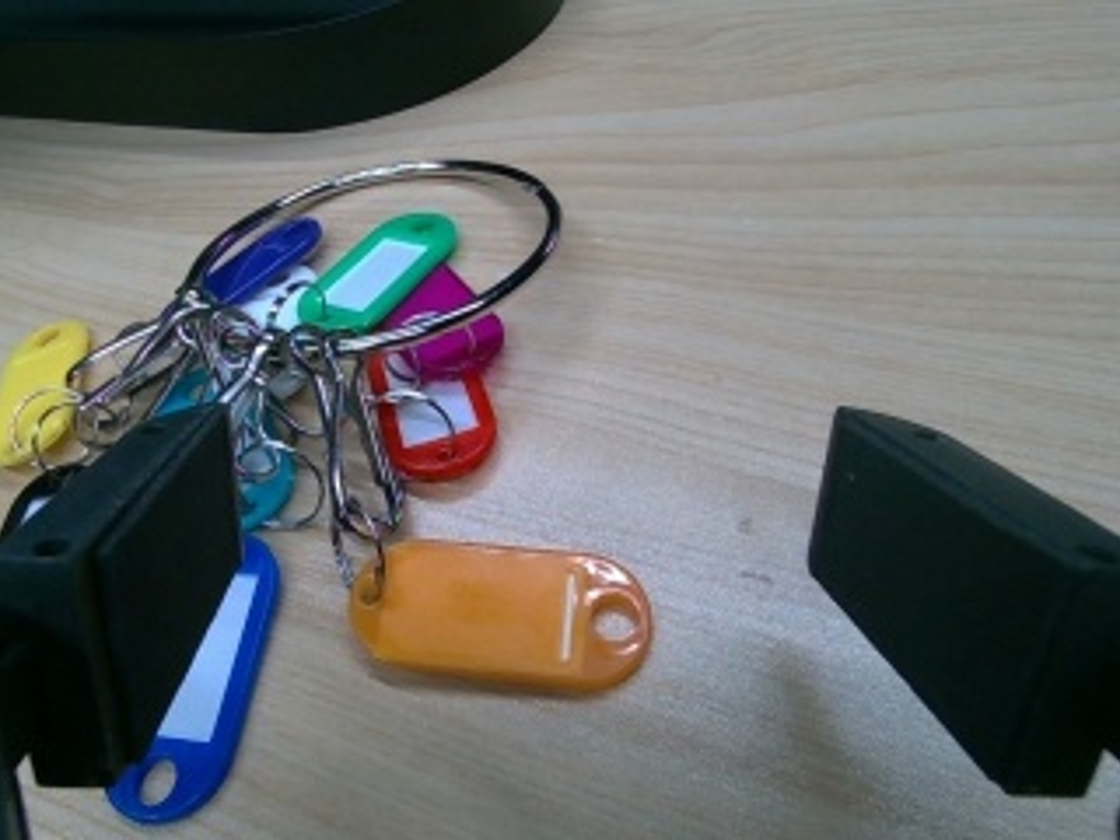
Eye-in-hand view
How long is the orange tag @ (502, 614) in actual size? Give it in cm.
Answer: Around 4.8 centimeters, longest side.
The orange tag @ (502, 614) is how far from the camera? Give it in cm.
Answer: Looks like 11.9 centimeters.
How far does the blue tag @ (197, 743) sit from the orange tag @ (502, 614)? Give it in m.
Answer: Around 0.051 meters, point to point.
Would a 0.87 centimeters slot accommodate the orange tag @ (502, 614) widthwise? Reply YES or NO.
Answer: NO.
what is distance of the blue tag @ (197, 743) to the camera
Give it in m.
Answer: The blue tag @ (197, 743) sits about 0.117 meters away.
